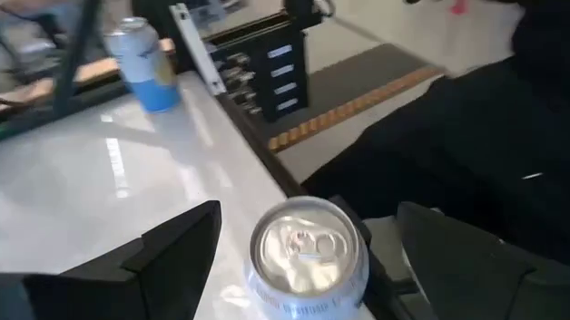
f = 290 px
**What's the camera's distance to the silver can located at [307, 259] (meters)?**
0.137 meters

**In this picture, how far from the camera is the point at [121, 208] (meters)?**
0.334 meters

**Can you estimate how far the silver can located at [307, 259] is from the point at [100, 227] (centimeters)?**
28.1 centimeters

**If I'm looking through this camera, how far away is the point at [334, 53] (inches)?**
80.2 inches

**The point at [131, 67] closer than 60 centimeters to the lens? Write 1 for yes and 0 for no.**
1

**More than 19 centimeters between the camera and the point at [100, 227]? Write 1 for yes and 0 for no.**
1

